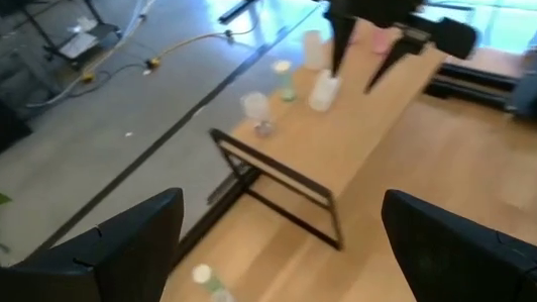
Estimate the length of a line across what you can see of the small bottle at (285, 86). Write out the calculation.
Actual size ≈ 6.7 cm
Opposite edges: (280, 60), (288, 101)
Apparent size = √((288 − 280)² + (101 − 60)²) = 42 px
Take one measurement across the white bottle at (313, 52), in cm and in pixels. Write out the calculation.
Actual size ≈ 6.2 cm
Opposite edges: (313, 30), (314, 69)
Apparent size = √((314 − 313)² + (69 − 30)²) = 39 px
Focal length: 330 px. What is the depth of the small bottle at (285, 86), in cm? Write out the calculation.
Distance = focal length × actual size ÷ apparent size = 330 × 6.7 ÷ 42 = 52.6 cm
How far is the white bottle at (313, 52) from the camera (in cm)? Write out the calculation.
Distance = focal length × actual size ÷ apparent size = 330 × 6.2 ÷ 39 = 52.5 cm
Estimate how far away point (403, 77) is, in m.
0.494
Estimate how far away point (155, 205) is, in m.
0.092
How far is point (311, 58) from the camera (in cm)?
54.0
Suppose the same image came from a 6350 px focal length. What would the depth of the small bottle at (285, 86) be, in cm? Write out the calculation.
Distance = focal length × actual size ÷ apparent size = 6350 × 6.7 ÷ 42 = 1013.0 cm
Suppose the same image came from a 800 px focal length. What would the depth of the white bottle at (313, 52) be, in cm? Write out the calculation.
Distance = focal length × actual size ÷ apparent size = 800 × 6.2 ÷ 39 = 127.2 cm
